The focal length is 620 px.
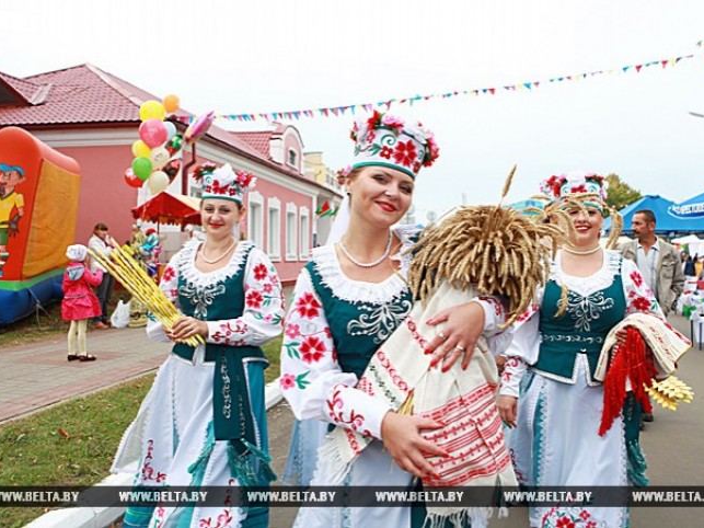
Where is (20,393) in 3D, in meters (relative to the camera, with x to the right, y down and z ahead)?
(-3.38, 1.32, 6.31)

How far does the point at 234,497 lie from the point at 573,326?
1937 mm

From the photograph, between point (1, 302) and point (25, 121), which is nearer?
point (1, 302)

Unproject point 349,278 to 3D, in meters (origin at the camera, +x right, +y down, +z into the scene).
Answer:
(-0.01, 0.05, 2.01)

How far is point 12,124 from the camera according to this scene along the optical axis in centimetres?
1582

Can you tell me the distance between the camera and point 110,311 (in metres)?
13.4

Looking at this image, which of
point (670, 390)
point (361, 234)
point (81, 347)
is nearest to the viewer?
point (361, 234)

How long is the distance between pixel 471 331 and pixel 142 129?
1193 cm

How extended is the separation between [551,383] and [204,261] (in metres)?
2.02

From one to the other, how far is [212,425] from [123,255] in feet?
3.59

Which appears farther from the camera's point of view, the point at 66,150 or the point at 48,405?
the point at 66,150

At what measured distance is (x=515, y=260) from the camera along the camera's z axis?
1.78 metres

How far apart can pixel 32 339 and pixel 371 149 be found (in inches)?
408

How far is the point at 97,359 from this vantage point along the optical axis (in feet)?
27.9

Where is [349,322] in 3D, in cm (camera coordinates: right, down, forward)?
(-1, 18, 192)

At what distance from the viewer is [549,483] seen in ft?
10.6

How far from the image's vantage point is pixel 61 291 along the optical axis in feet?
40.2

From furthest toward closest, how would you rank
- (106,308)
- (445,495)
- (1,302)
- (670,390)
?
(106,308) > (1,302) > (670,390) > (445,495)

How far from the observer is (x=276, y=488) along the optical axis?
343cm

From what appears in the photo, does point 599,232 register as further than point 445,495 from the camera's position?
Yes

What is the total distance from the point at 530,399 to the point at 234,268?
5.82 ft

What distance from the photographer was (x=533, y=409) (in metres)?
3.32

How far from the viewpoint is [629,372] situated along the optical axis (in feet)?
9.73
